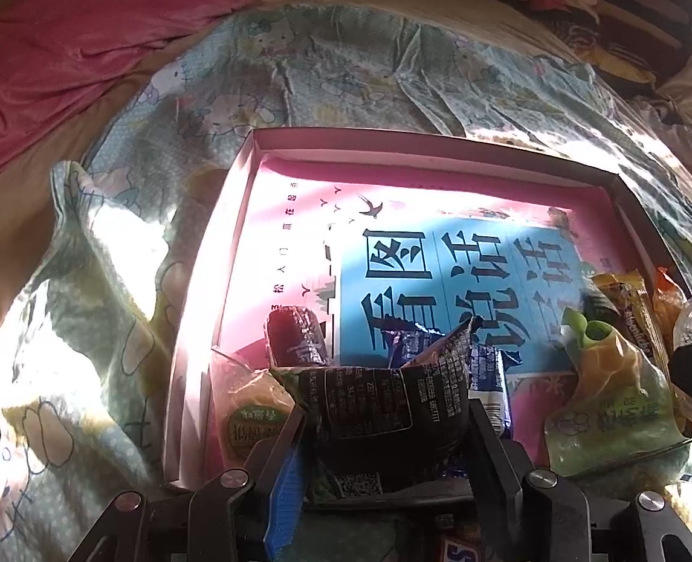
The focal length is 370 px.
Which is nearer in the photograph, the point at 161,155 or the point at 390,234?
the point at 390,234

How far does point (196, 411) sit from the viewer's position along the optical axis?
14.6 centimetres

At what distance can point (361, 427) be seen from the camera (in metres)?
0.10

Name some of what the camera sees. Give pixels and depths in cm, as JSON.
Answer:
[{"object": "black snack packet", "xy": [385, 399], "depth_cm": 9.6}, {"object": "pink box", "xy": [231, 236], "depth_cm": 20.9}]

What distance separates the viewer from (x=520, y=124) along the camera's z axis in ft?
1.15

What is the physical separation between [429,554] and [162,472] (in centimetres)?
10.7

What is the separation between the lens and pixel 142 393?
153 mm

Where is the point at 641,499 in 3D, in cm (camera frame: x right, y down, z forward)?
(6.3, 4.7, 5.1)

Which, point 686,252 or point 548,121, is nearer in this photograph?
point 686,252

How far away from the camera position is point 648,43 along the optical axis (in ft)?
3.18

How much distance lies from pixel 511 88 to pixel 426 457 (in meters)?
0.49

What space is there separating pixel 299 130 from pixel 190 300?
0.481 ft

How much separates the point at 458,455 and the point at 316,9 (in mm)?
578

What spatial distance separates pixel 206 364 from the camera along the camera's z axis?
166mm

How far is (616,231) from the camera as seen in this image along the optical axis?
23.9 cm

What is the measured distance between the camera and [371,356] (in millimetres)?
176

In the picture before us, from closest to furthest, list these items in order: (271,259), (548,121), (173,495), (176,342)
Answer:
1. (173,495)
2. (176,342)
3. (271,259)
4. (548,121)

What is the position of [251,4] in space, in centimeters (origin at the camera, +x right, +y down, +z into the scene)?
(-24.8, -65.9, 69.2)
